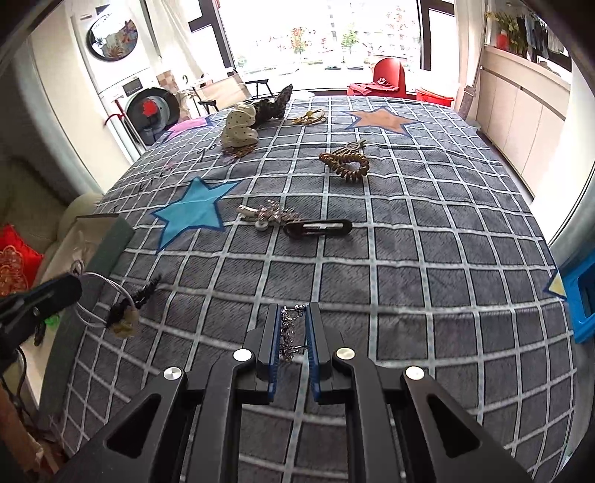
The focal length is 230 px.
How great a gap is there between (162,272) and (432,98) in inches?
74.67

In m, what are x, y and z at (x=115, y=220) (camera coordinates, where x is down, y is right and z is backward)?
(-0.043, -0.225, -0.228)

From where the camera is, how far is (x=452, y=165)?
23.2 centimetres

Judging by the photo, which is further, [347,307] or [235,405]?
[347,307]

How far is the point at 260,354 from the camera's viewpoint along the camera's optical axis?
82 mm

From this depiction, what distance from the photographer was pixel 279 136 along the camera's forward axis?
33.4 centimetres

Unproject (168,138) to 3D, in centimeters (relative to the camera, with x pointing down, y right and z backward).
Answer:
(-30.6, -32.5, -48.7)

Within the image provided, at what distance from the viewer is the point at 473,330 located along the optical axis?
0.402 feet

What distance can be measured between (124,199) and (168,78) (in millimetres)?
1953

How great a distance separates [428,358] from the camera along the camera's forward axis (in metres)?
0.12

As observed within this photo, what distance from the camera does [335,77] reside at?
1.59 meters

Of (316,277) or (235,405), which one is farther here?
(316,277)

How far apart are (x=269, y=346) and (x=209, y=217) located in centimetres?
19.1

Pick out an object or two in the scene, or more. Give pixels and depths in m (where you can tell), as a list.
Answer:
- silver jewelled clip [270, 216]: 0.215 m
- dotted scrunchie [240, 125]: 0.315 m
- black snap clip [318, 229]: 0.198 m
- blue bin [580, 297]
- brown coil tie [346, 164]
- checked star blanket [409, 242]: 0.178 m

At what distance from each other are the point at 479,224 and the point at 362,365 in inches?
8.17

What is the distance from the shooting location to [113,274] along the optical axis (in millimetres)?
222

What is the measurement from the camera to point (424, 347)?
0.13 metres

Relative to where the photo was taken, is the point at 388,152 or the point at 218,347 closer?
the point at 218,347
